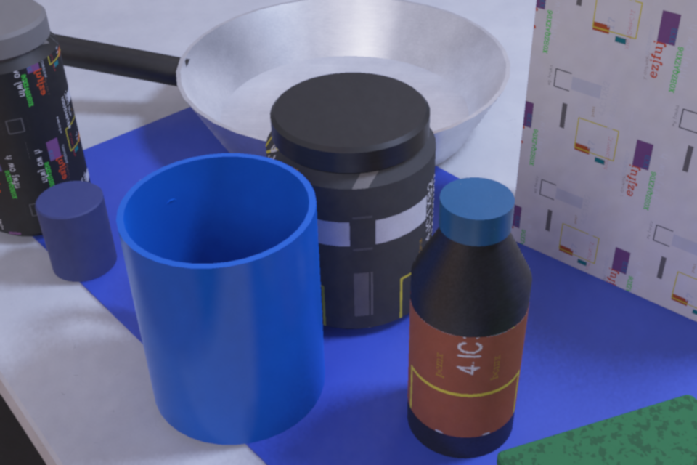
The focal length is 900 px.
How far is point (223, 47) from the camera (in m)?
0.705
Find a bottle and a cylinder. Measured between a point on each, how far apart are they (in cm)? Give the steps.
Bottle: at (467, 322), depth ≈ 36.9 cm
Cylinder: at (76, 230), depth ≈ 50.7 cm
Difference in the image plane ≈ 20.5 cm
Depth difference = 50.7 − 36.9 = 13.8 cm
Distance = √(difference in the image plane² + depth difference²) = √(20.5² + 13.8²) = 24.7 cm
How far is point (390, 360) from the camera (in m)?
0.472
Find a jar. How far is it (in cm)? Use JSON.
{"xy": [361, 187], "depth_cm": 42.9}
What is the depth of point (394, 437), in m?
0.431
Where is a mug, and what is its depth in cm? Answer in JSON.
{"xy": [230, 315], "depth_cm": 38.0}
